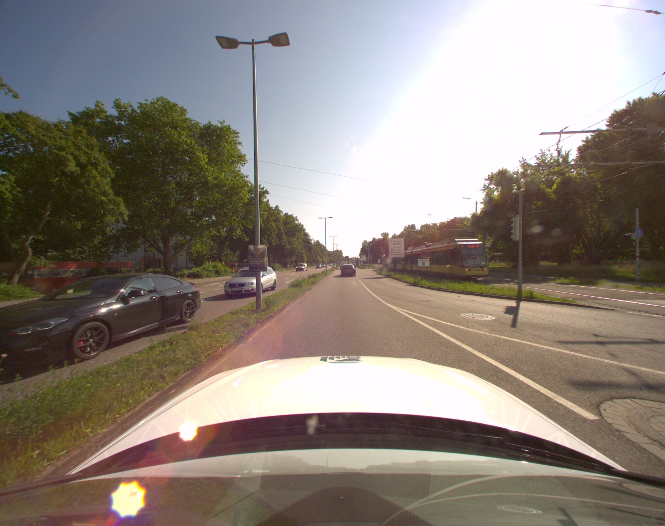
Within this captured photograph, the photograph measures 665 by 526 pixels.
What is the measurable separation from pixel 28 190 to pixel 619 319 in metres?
27.3

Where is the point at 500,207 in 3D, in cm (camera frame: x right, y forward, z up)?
(2258, 3442, 741)

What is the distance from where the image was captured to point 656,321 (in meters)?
6.03

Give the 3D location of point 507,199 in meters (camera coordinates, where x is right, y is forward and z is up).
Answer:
(22.71, 33.20, 8.15)

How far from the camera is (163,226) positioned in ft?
87.3

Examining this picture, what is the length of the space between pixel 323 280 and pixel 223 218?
56.7ft

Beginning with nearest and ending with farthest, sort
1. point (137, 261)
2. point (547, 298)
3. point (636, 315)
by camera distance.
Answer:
point (636, 315) → point (547, 298) → point (137, 261)

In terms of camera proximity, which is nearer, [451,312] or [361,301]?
[451,312]

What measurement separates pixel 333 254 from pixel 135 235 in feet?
151

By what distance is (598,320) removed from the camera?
20.2 feet

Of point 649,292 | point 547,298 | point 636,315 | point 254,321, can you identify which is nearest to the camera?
point 254,321

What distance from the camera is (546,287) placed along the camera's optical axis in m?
13.5

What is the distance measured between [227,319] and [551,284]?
1776 cm

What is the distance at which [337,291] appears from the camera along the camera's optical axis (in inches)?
543

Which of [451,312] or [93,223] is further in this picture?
[93,223]

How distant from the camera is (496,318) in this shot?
668cm

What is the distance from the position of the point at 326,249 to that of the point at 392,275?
15.3m

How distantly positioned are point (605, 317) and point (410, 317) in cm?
489

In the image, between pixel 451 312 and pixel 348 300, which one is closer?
pixel 451 312

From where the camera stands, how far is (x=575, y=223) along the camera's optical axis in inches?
1149

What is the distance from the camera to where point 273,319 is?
6916 mm

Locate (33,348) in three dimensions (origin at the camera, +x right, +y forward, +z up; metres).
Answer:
(-4.30, 3.52, -1.21)

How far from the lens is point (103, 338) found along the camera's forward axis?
179 inches
